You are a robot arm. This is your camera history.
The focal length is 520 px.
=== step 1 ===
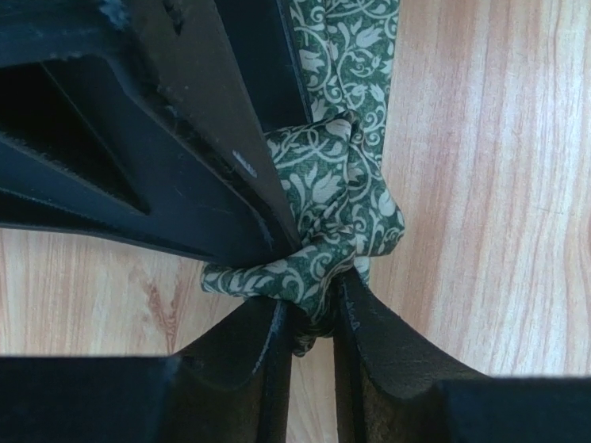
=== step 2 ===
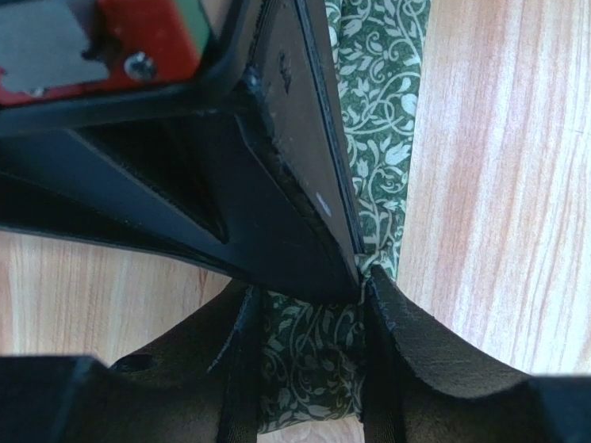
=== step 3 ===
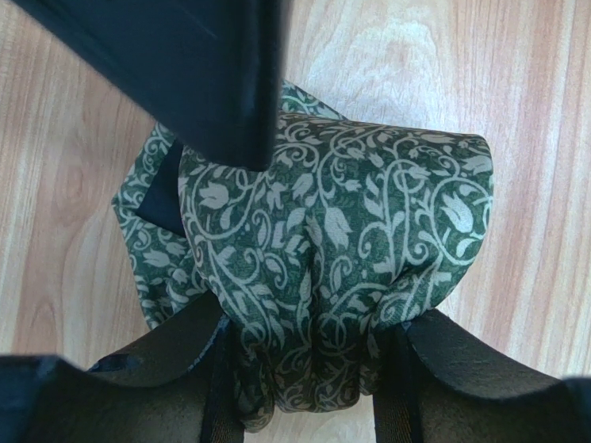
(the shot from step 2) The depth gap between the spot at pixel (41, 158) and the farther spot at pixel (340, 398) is 60 millimetres.
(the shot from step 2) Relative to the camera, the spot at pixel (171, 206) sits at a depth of 81 millimetres.
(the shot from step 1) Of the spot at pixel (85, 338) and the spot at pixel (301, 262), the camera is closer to the spot at pixel (301, 262).
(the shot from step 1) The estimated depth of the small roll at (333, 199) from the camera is 128 millimetres.
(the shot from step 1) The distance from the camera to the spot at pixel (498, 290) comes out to 147 millimetres.
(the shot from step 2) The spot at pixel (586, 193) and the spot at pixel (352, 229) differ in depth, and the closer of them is the spot at pixel (352, 229).
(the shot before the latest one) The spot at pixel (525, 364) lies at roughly 154 millimetres from the camera.
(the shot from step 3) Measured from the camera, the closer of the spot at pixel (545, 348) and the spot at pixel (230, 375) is the spot at pixel (230, 375).
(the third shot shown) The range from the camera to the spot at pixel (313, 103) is 153 millimetres.
